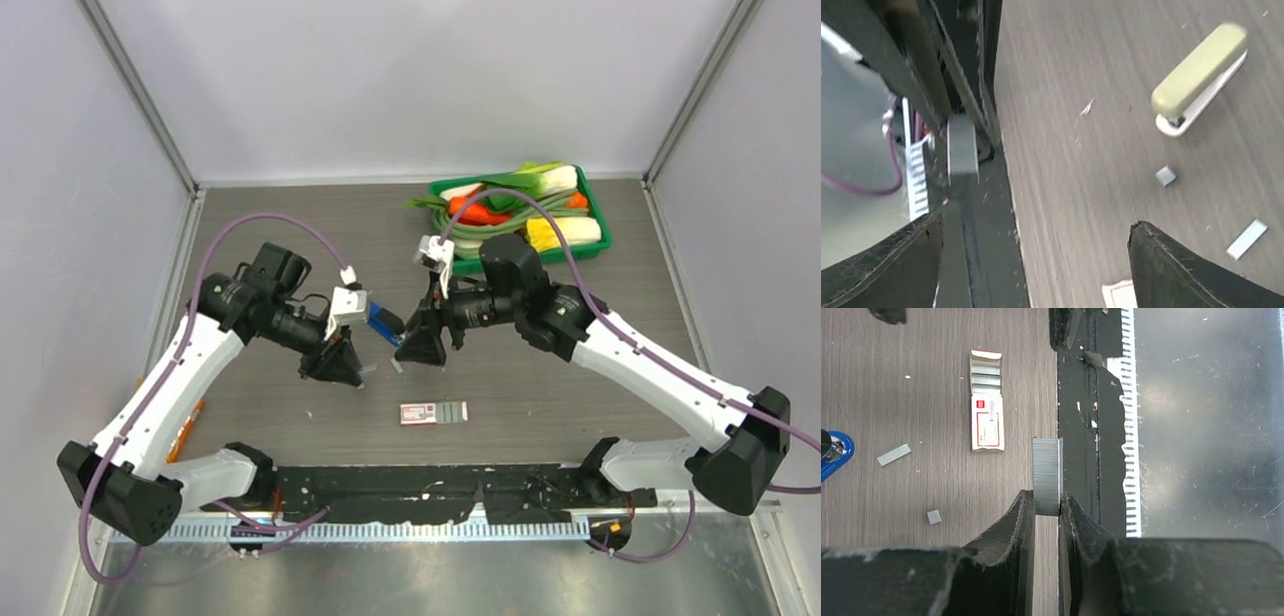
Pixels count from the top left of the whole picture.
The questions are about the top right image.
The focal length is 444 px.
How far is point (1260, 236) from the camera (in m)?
0.355
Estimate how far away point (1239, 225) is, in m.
0.365
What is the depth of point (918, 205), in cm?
50.3
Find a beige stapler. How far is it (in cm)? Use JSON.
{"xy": [1200, 80], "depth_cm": 36.3}
